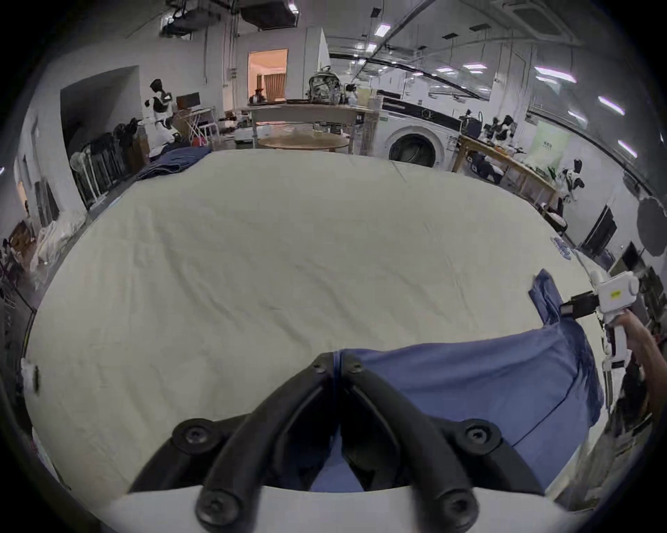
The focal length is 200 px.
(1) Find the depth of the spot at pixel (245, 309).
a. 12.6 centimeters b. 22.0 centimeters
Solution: b. 22.0 centimeters
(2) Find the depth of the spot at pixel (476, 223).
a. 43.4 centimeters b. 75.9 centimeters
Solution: a. 43.4 centimeters
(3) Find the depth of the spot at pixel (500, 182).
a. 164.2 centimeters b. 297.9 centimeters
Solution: b. 297.9 centimeters
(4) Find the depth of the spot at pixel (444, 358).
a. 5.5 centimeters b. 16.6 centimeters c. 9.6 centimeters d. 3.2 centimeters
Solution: b. 16.6 centimeters
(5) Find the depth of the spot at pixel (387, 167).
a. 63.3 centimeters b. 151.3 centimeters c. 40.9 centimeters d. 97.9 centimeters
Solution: a. 63.3 centimeters
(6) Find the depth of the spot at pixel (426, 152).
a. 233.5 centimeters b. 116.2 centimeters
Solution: b. 116.2 centimeters
